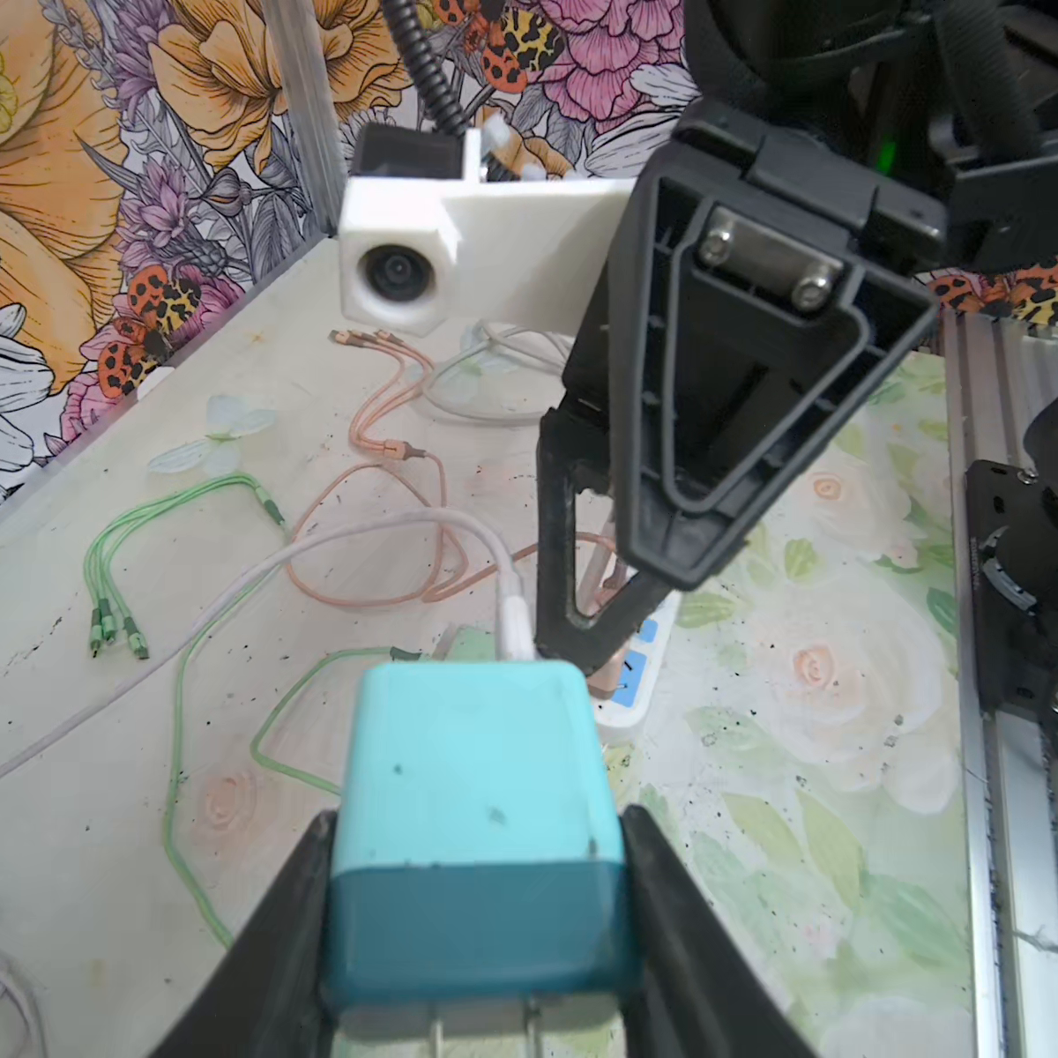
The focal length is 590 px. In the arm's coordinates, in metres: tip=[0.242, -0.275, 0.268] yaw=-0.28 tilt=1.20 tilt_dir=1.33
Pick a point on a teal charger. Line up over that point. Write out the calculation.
Teal charger: at (476, 894)
Going straight down, the gripper lands at: (476, 852)
Offset right in the image ≈ 0.001 m
Offset up in the image ≈ -0.008 m
Image right, in the arm's axes = (cos(yaw), sin(yaw)) = (cos(-0.28), sin(-0.28)) = (0.961, -0.276)
Image up, in the arm's axes = (-sin(yaw), cos(yaw)) = (0.276, 0.961)
Move = offset right × image right + offset up × image up = 0.001 × (0.961, -0.276) + (-0.008) × (0.276, 0.961) = (-0.001, -0.008) m
New position = tip + move = (0.242, -0.275) + (-0.001, -0.008) = (0.241, -0.283) m
Length of the move = √((-0.001)² + (-0.008)²) = 0.008 m
Lined up before moving (within 0.02 m)? 0.008 < 0.02, so yes
